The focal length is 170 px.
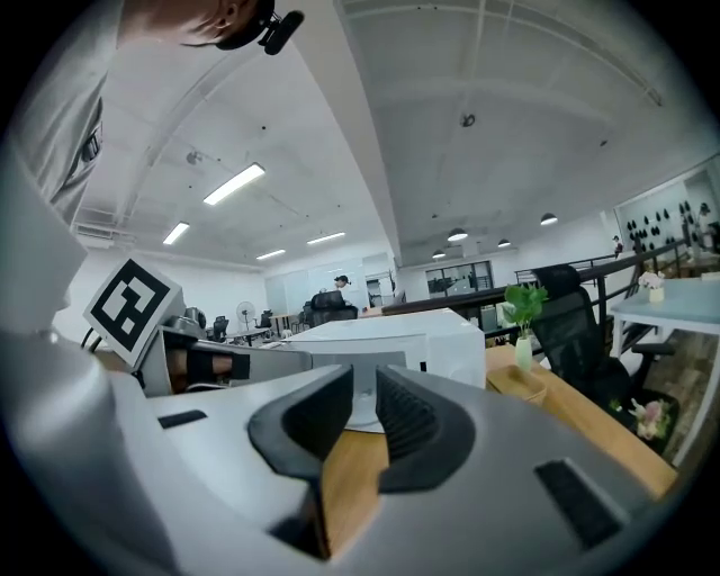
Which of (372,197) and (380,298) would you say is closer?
(372,197)

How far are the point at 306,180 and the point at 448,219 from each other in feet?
11.154

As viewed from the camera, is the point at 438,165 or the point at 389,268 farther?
the point at 389,268

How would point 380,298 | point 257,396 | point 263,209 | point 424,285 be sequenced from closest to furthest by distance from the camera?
point 257,396 → point 263,209 → point 380,298 → point 424,285

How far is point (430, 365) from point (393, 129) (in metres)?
2.277

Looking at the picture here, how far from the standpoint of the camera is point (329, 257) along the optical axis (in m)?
4.896

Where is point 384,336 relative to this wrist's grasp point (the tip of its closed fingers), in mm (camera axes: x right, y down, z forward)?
(44, 50, 212)

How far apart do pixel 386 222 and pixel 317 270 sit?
297.5 centimetres

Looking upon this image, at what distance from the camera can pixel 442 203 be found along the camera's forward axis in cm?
316.7

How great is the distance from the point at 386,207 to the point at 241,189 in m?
2.354

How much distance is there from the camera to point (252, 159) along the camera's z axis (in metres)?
1.748

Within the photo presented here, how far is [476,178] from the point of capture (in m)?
2.401

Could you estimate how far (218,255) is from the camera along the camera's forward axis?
3851mm

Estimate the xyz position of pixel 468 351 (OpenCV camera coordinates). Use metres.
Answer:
(0.169, 0.111, 0.242)

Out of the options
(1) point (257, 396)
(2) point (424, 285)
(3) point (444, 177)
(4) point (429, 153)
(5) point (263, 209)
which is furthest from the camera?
(2) point (424, 285)

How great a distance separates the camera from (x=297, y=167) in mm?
2130

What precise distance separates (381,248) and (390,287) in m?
1.139

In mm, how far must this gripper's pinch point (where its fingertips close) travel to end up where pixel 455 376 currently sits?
234

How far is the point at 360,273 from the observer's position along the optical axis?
468.7 centimetres

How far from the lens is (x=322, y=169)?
2.283 m

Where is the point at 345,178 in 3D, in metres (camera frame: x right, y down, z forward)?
(-0.315, -1.750, 2.553)

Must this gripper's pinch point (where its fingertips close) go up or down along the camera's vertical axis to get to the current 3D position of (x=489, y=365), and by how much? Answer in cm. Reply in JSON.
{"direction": "down", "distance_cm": 23.7}

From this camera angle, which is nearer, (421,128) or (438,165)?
(421,128)

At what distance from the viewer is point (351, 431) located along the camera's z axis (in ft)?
1.123

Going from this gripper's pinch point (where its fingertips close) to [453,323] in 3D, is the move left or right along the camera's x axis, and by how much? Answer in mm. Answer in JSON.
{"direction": "right", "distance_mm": 189}

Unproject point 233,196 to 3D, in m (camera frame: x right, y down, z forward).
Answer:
(-2.222, -1.479, 2.271)

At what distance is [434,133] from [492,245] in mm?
4420
